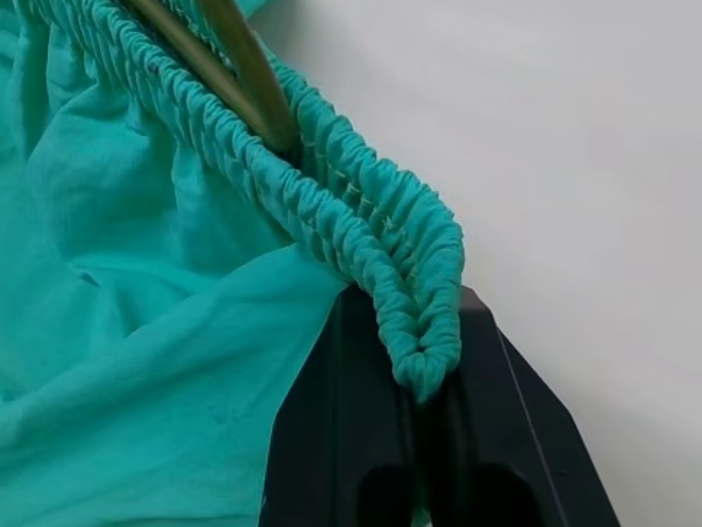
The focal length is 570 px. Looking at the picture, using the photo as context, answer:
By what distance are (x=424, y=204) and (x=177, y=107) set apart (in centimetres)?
4.4

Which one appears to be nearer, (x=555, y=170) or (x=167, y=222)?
(x=167, y=222)

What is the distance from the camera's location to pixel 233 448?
0.099m

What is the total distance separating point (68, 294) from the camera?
0.410 feet

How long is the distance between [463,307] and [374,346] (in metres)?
0.012

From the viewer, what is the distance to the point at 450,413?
0.211ft

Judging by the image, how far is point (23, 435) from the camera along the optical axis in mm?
106

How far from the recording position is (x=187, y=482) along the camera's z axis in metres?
0.099

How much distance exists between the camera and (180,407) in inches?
4.06

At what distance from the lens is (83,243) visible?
0.407 ft

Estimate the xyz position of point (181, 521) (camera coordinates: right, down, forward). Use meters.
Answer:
(-0.029, 0.044, 0.097)

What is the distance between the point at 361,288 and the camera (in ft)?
0.248

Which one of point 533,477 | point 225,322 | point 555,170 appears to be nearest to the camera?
point 533,477

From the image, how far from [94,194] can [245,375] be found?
53 millimetres

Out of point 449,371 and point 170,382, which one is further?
point 170,382

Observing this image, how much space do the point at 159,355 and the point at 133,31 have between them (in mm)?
55

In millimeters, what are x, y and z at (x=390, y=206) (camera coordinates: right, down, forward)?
(5, -8, 78)

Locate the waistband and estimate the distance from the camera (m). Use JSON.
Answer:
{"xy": [411, 312], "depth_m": 0.071}
